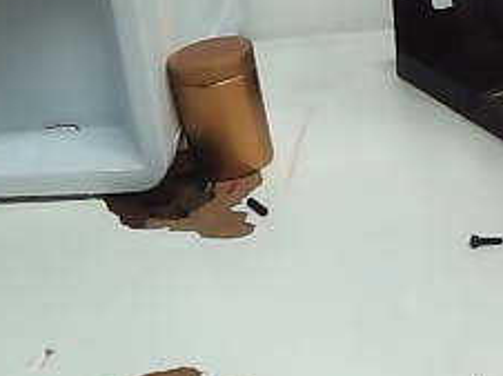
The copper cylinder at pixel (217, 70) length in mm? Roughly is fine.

About 75 millimetres.

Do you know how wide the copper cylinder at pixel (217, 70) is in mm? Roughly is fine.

About 44 millimetres.

